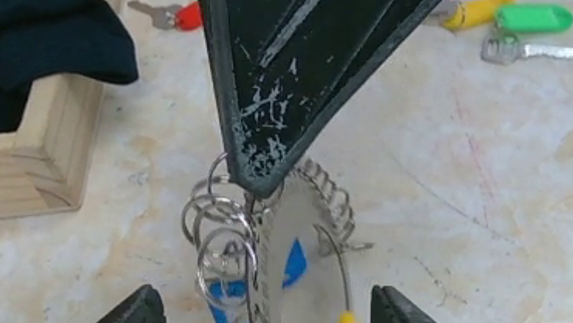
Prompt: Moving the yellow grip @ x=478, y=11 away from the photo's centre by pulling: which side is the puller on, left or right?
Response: right

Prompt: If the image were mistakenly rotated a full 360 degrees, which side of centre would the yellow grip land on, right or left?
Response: right

